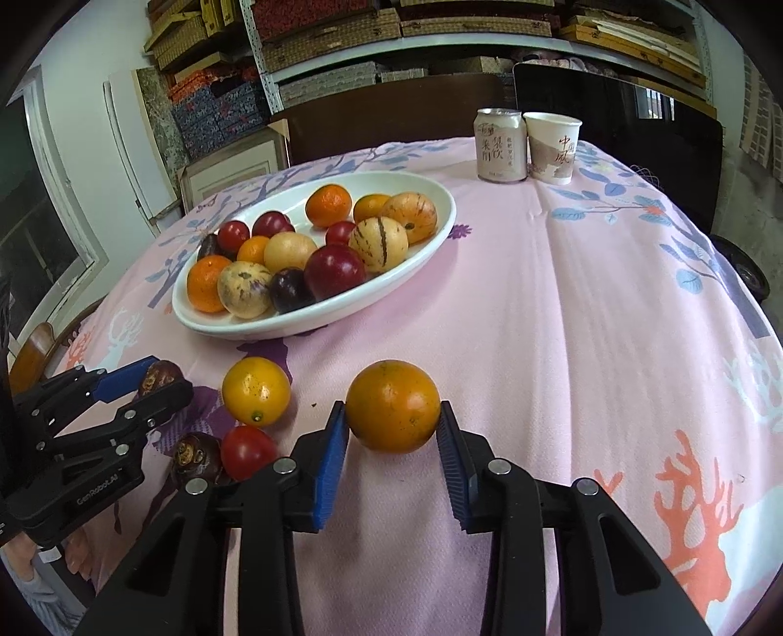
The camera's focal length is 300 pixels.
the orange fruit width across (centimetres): 3.6
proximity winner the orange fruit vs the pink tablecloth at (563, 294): orange fruit
